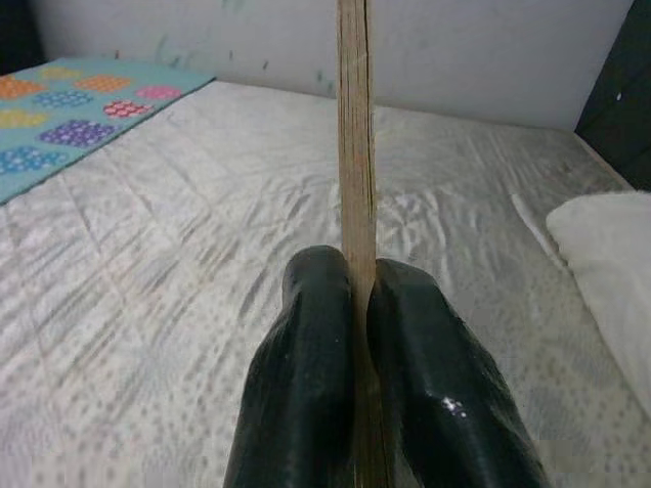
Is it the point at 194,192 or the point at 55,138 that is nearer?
the point at 194,192

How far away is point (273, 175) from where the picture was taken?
0.867 meters

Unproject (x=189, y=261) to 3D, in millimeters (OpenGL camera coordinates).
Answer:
(-198, -25, -611)

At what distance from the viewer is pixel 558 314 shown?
0.605m

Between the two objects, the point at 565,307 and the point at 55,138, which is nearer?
the point at 565,307

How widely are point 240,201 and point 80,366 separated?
39.5 cm

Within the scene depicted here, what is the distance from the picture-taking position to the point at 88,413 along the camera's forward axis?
407 millimetres

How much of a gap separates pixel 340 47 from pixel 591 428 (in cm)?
51.7

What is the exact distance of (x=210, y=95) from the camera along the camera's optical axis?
1258 mm

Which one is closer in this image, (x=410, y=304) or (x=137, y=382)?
(x=410, y=304)

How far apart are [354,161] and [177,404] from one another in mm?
401

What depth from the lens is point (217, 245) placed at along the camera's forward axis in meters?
0.650

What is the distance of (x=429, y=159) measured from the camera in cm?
103.0

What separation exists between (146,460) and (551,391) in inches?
17.42

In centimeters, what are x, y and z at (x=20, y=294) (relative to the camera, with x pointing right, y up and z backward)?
(-38.5, -6.3, -53.0)

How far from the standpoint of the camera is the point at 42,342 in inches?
18.61

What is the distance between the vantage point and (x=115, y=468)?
36.9 cm

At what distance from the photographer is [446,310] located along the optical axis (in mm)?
72

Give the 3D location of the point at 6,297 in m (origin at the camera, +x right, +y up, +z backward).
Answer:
(-0.399, -0.067, -0.525)

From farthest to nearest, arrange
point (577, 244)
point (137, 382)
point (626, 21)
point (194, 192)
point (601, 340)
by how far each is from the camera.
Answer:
point (626, 21), point (194, 192), point (577, 244), point (601, 340), point (137, 382)

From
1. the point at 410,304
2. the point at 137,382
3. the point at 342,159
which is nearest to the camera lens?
the point at 410,304

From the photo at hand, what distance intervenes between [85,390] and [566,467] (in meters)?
0.492

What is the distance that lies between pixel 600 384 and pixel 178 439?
0.490m
